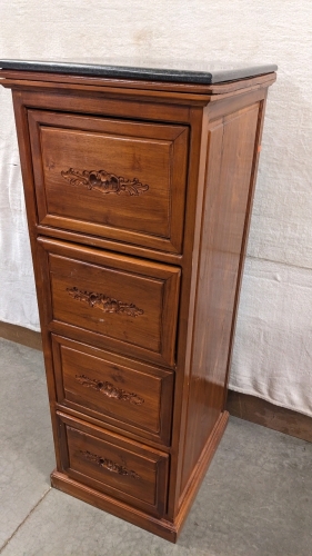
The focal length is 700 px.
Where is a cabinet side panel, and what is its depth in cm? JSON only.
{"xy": [218, 272], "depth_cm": 191.6}
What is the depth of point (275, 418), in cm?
252.0
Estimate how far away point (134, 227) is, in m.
1.665
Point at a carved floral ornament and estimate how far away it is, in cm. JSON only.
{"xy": [104, 181], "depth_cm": 165.4}
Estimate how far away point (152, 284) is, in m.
1.705
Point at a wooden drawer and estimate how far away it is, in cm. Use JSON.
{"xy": [110, 177], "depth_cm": 164.2}
